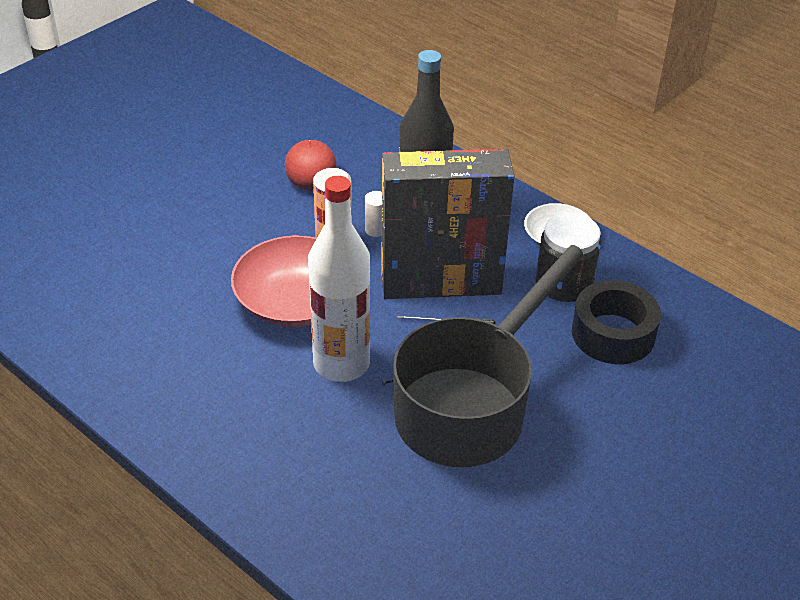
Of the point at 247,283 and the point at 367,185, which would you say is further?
the point at 367,185

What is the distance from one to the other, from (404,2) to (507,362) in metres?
2.135

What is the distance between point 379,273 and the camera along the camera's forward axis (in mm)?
1728

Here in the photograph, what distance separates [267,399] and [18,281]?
430 millimetres

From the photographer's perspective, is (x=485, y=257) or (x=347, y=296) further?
(x=485, y=257)

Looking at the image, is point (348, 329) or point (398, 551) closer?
point (398, 551)

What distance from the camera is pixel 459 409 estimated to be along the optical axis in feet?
5.047

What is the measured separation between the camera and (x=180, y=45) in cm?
215.7

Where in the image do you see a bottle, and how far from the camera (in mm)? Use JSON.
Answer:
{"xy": [339, 290], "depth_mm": 1461}

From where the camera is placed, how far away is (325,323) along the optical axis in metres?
1.506

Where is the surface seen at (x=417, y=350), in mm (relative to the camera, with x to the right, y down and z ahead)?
(22, 65, 1538)

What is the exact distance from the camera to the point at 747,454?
149.9 cm

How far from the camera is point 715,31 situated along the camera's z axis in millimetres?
3369

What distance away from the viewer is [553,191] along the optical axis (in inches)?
111.61

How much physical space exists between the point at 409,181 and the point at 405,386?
266 mm

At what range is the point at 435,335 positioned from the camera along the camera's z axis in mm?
1540

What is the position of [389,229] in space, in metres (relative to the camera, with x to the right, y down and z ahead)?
(-0.014, -0.094, 1.599)

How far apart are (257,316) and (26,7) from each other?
1274mm
